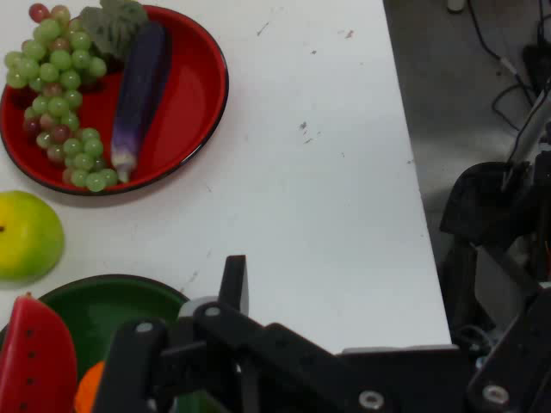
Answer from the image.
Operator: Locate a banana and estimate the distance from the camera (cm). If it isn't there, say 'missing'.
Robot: missing
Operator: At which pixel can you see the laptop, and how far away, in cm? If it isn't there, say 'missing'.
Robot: missing
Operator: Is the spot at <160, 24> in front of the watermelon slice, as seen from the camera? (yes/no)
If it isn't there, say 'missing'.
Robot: No.
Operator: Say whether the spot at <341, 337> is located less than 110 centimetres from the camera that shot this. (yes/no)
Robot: Yes.
